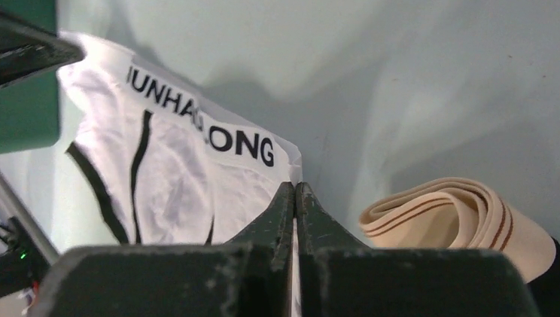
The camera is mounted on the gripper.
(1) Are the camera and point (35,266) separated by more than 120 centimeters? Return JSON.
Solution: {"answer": false}
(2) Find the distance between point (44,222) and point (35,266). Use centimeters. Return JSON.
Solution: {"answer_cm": 7.5}
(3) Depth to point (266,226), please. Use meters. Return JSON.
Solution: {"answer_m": 0.093}
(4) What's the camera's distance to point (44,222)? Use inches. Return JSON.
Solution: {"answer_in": 20.3}
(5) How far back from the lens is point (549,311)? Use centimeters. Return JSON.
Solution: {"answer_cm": 12.8}
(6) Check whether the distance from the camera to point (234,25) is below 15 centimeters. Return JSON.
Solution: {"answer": false}
